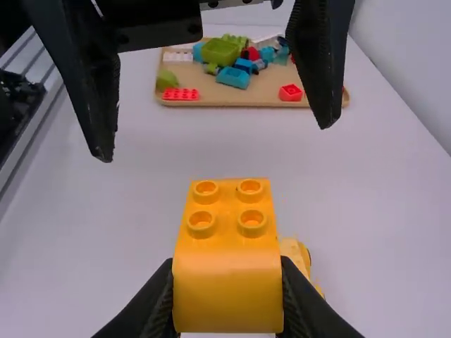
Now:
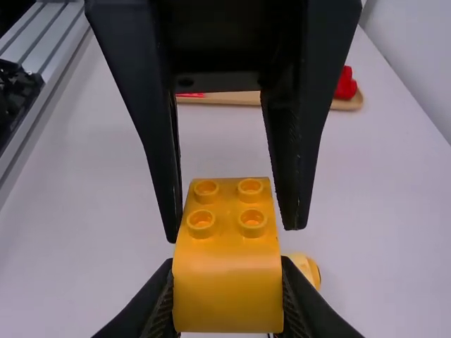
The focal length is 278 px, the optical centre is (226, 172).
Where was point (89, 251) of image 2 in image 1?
[91, 244]
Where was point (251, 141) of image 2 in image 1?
[244, 139]
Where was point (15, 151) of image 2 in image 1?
[19, 155]
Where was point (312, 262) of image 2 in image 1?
[302, 245]
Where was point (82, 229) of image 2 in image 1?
[84, 225]
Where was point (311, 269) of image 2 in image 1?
[301, 251]
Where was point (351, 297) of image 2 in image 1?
[342, 279]
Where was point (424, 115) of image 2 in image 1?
[409, 110]
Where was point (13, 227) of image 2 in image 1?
[19, 224]
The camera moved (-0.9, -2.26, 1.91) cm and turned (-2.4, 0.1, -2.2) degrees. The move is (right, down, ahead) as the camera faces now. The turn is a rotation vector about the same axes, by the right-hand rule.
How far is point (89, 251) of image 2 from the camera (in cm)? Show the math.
Same point in image 1: (91, 244)
Lens distortion: small
Without the rotation = (91, 244) rotated by (2.4, -0.1, 2.2) degrees = (89, 227)
Shift in y = 227 - 251 = -24 px
Pixels from centre = 227 - 172 = 55 px
Depth = (focal length * move down - pixels from centre * move ahead) / shift = (278 * (-2.26) - 55 * 1.91) / (-24) = (-628.28 - 105.05) / (-24) = -733.33 / (-24) = 30.6 cm
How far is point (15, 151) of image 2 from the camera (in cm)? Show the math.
Same point in image 1: (19, 155)
Lens distortion: small
Without the rotation = (19, 155) rotated by (2.4, -0.1, 2.2) degrees = (18, 135)
Shift in y = 135 - 151 = -16 px
Pixels from centre = 135 - 172 = -37 px
Depth = (focal length * move down - pixels from centre * move ahead) / shift = (278 * (-2.26) - (-37) * 1.91) / (-16) = (-628.28 - (-70.67)) / (-16) = -557.61 / (-16) = 34.9 cm
